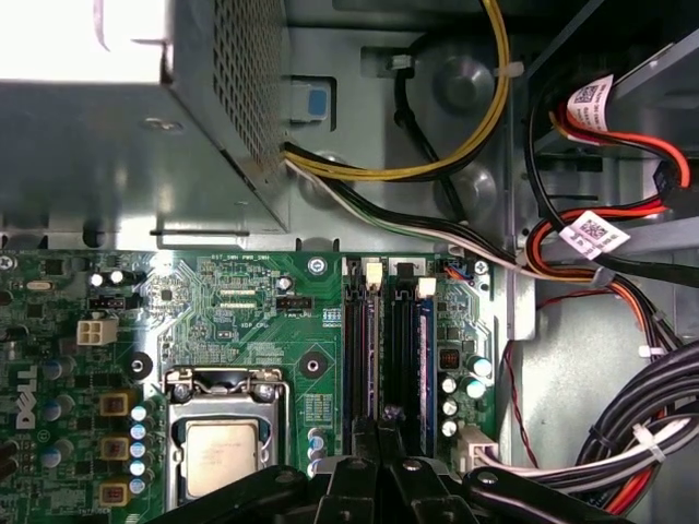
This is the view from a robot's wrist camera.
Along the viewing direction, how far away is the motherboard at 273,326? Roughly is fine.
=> 19 centimeters from the camera.
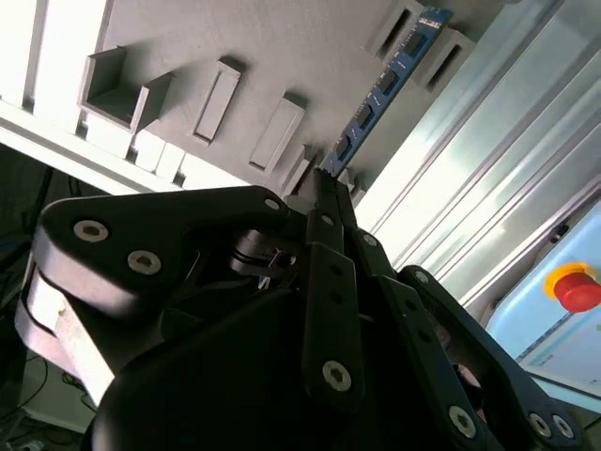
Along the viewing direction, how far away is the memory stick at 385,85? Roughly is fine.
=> 16 centimeters from the camera.
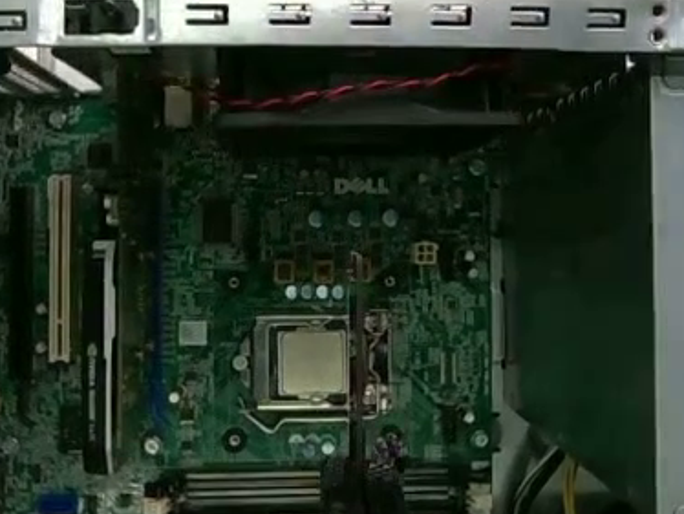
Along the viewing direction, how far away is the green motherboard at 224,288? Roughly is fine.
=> 35 centimeters from the camera.
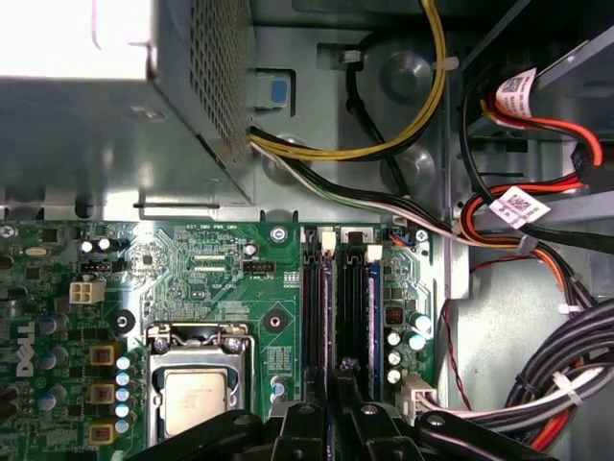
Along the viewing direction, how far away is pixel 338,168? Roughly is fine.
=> 20 centimeters from the camera.
